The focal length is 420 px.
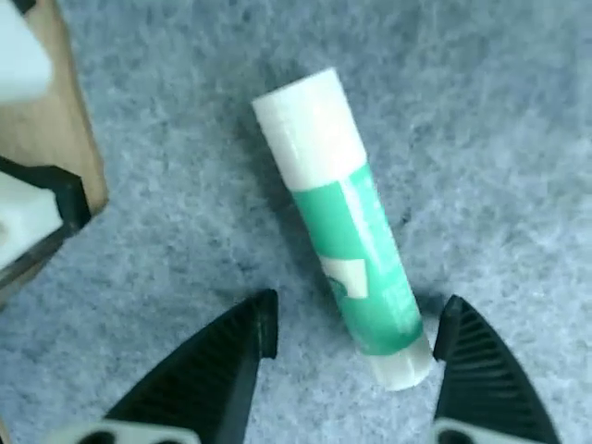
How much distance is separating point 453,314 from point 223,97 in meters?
0.077

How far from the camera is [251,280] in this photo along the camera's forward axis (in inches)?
4.65

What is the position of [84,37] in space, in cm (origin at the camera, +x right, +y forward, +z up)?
(-5.1, 9.6, 4.2)

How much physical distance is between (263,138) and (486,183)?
0.192ft

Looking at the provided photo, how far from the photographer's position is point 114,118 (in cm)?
10.2

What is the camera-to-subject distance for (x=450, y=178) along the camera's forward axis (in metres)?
0.108

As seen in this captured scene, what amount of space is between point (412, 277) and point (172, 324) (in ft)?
0.233

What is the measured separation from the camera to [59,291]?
0.119m

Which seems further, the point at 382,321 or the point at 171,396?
the point at 382,321

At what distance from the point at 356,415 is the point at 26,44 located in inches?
5.09

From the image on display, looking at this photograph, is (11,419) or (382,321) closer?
(382,321)

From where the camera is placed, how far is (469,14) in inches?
3.74

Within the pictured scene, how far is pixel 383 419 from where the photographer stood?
0.136 m

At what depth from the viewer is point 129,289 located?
0.119 m

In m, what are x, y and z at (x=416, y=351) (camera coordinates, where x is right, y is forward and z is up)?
(0.029, 0.111, -0.034)

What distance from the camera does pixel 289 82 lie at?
99 mm

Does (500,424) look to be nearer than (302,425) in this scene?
Yes
